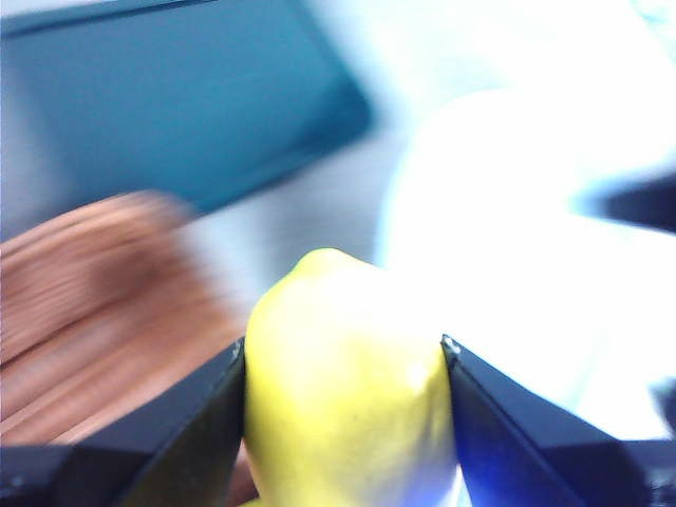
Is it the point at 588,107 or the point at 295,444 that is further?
the point at 588,107

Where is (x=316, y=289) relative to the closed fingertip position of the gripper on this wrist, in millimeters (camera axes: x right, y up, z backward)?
(-7, 18, 14)

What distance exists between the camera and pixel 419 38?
0.487m

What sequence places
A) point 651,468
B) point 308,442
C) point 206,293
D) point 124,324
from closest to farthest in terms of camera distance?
point 651,468, point 308,442, point 206,293, point 124,324

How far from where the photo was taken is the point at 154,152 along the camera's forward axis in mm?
315

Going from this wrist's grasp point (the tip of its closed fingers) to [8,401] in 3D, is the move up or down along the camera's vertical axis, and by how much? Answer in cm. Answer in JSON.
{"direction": "down", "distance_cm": 4.7}

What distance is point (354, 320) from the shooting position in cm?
11.2

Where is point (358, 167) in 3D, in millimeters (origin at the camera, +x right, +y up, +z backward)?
(10, 72, -398)

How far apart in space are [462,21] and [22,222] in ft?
1.540

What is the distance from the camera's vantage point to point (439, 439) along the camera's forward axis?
112mm

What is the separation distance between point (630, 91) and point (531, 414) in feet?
2.373

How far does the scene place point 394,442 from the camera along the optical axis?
103 millimetres

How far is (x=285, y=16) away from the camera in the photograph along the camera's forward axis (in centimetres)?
40.4

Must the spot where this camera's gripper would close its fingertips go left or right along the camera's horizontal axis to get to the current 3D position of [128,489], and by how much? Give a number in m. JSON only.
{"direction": "left", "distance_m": 0.036}

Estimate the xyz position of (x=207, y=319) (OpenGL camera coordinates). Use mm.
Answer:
(-74, -35, -258)

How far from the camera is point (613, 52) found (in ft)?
2.227

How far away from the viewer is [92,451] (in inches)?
2.91

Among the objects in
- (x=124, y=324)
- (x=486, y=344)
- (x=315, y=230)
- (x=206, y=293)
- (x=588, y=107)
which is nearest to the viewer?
(x=206, y=293)

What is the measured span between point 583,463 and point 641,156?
66.7 centimetres

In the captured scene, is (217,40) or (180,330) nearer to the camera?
(180,330)

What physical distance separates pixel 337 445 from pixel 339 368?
1.6cm

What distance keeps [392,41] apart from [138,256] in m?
0.332

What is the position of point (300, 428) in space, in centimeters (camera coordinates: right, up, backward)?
(-1.0, -3.8, -10.4)

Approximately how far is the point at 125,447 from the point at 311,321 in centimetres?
4.6

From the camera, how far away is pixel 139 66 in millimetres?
329

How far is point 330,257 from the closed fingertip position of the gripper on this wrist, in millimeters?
26

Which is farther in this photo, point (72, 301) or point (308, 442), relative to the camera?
point (72, 301)
